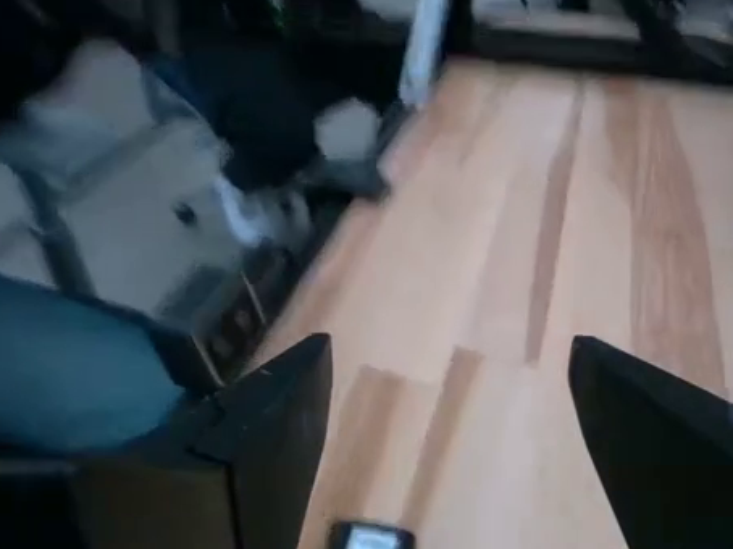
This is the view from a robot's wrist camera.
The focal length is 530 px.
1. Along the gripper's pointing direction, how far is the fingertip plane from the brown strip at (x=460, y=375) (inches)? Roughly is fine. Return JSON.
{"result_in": 5}
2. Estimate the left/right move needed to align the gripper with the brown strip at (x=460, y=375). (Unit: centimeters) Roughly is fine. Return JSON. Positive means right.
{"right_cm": 2}
